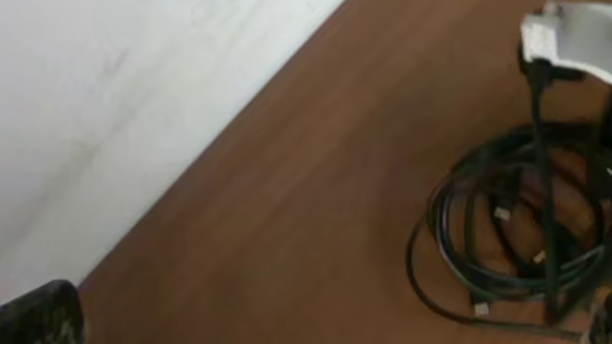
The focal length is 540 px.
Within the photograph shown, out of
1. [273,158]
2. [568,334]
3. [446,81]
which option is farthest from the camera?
[273,158]

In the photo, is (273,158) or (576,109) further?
(273,158)

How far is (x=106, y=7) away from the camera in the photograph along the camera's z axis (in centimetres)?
53.7

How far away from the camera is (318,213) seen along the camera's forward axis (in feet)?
1.914

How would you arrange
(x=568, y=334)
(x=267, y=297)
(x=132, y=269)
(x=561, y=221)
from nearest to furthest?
(x=568, y=334), (x=561, y=221), (x=267, y=297), (x=132, y=269)

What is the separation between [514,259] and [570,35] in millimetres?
212

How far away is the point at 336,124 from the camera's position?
60.6 cm

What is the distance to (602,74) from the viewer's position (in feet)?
0.943

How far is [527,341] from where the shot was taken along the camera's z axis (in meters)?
0.423

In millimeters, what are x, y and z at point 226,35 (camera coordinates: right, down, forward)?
(-92, -159, 620)

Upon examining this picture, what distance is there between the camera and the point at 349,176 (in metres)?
0.573

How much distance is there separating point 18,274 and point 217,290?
0.288 m

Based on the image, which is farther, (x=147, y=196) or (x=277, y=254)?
(x=147, y=196)

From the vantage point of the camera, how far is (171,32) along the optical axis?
1.928ft

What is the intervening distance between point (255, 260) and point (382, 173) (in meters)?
0.178

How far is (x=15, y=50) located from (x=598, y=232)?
55.1 cm

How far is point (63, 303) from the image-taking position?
0.094 m

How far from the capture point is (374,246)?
531 millimetres

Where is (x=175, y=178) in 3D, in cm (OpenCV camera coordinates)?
(-17.5, 0.7, 74.3)

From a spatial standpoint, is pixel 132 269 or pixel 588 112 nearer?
pixel 588 112

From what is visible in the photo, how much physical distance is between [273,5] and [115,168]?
0.282 m

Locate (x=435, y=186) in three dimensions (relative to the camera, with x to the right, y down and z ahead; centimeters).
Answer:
(12.5, 1.4, 51.0)

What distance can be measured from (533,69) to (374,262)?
0.871 feet
